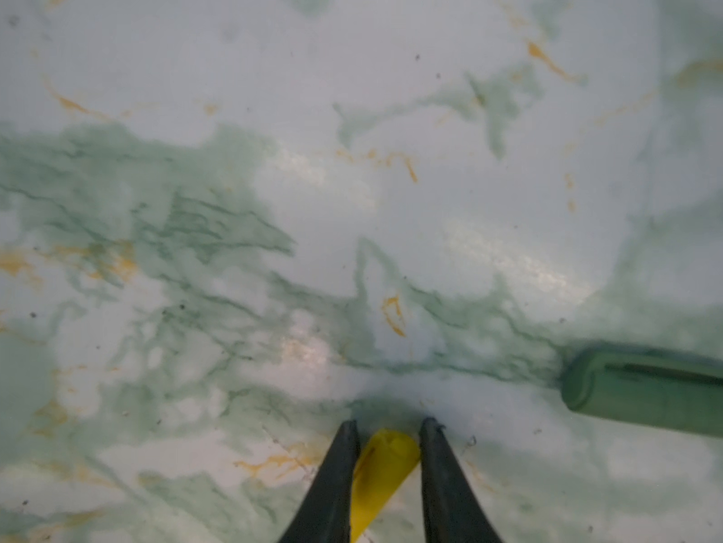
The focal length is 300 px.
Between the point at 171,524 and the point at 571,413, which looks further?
the point at 171,524

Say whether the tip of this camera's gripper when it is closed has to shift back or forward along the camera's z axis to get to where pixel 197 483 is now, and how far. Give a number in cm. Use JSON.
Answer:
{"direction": "forward", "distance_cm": 1.9}

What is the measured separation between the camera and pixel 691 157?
6.7 cm

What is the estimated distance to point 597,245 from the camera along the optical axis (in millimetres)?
75

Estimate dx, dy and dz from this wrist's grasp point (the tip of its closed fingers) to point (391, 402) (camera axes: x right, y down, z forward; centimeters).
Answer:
(0.2, -1.0, 0.0)

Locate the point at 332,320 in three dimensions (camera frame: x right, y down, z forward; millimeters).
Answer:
(-8, 14, 92)

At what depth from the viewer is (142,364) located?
4.17 inches

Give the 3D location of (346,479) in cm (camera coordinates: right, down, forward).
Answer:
(-0.3, 4.4, 7.0)

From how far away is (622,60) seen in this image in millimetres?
65

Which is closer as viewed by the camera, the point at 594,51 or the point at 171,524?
the point at 594,51

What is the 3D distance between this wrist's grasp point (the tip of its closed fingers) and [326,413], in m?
0.019

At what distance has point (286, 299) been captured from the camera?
0.093 m

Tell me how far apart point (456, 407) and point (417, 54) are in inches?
3.67

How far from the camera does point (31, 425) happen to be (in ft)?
0.390

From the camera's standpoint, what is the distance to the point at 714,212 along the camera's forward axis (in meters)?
0.069

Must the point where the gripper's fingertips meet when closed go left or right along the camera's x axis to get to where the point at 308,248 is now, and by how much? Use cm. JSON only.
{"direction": "left", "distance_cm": 2.2}

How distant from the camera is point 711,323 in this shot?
7.5 cm

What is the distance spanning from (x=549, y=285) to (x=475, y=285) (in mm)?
20

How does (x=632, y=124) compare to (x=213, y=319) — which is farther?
(x=213, y=319)

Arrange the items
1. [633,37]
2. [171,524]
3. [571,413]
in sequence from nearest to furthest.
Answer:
[633,37]
[571,413]
[171,524]

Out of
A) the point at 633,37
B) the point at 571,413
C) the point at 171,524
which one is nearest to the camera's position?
the point at 633,37

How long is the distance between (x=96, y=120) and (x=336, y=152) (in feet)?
0.221

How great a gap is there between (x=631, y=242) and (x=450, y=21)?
0.070m

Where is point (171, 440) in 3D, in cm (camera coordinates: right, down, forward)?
(-6.5, 5.4, 11.2)

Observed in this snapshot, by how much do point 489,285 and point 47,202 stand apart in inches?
5.16

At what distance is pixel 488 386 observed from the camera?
8.9 cm

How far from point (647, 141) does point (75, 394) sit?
0.611 ft
